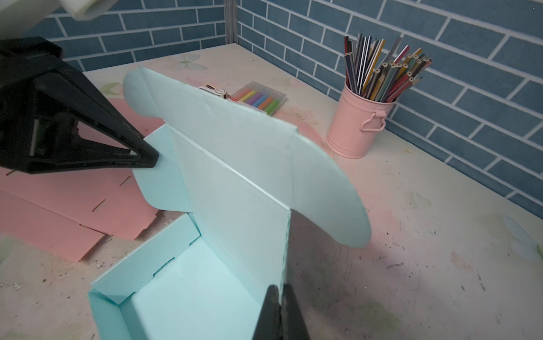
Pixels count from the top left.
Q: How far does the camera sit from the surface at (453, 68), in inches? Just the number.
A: 15.6
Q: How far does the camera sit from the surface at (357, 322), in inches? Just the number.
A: 8.8
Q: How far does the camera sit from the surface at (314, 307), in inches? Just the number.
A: 9.1
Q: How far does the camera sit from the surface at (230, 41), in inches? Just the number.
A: 31.3
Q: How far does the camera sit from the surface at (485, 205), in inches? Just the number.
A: 14.6
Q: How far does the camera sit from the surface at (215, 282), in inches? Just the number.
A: 8.8
